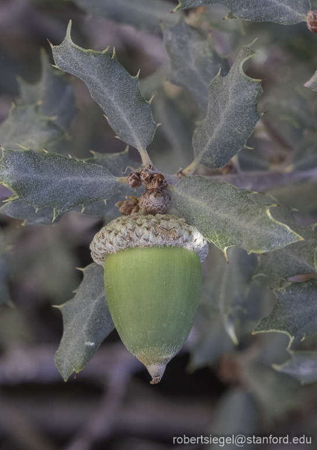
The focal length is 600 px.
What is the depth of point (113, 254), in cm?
8.4
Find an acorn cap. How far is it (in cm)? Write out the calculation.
Position in the image: (147, 235)
Endpoints: (94, 237), (200, 233)
Size in pixels = √((200 - 94)² + (237 - 233)²) = 106 px
Real size ≈ 1.5 cm
Depth = focal length × real size / size in pixels = 600 × 1.5 / 106 = 8.5 cm
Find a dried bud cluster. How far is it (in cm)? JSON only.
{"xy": [150, 195], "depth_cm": 8.6}
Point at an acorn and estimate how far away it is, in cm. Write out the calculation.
Position in the image: (152, 283)
Endpoints: (146, 214), (159, 380)
Size in pixels = √((159 - 146)² + (380 - 214)²) = 167 px
Real size ≈ 2.3 cm
Depth = focal length × real size / size in pixels = 600 × 2.3 / 167 = 8.3 cm
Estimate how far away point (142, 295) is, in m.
0.08
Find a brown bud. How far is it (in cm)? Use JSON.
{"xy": [155, 202], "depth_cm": 8.6}
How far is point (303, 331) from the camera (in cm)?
9.5
